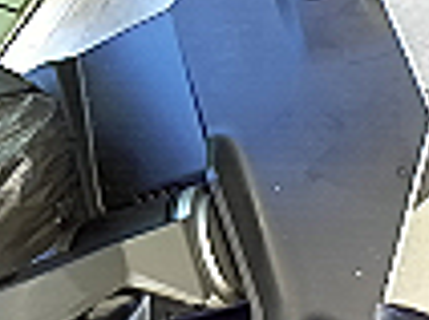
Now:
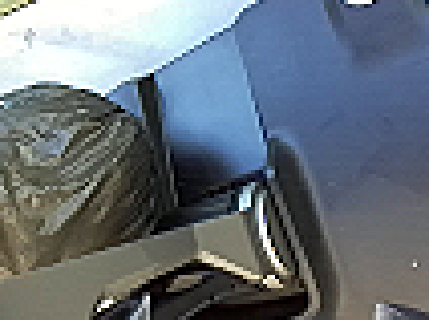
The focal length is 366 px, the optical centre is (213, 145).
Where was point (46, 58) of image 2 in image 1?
out of view
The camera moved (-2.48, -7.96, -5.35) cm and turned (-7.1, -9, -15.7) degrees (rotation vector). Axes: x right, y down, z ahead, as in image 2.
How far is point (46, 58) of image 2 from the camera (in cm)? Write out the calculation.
Match in image 1: out of view, so can't triangulate
Estimated depth ~ 108.6 cm
